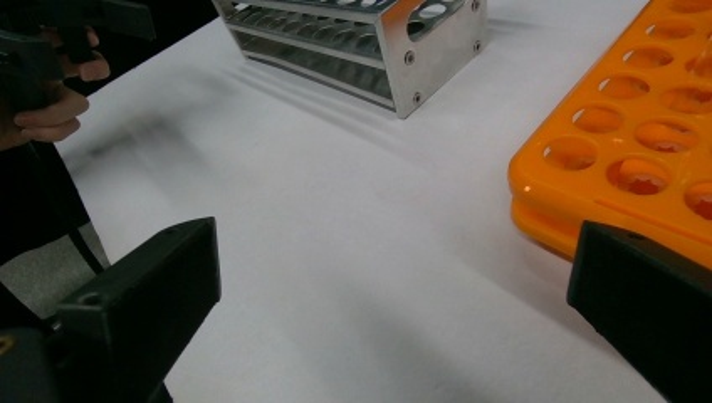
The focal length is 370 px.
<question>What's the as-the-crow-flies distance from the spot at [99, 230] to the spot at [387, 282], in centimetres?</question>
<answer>23.6</answer>
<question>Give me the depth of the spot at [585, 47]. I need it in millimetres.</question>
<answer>248</answer>
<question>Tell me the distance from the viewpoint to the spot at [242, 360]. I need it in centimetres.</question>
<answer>17.6</answer>
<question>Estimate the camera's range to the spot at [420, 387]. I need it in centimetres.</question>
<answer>14.5</answer>
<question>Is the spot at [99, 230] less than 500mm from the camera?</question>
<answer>yes</answer>
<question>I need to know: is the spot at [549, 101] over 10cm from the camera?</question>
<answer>yes</answer>
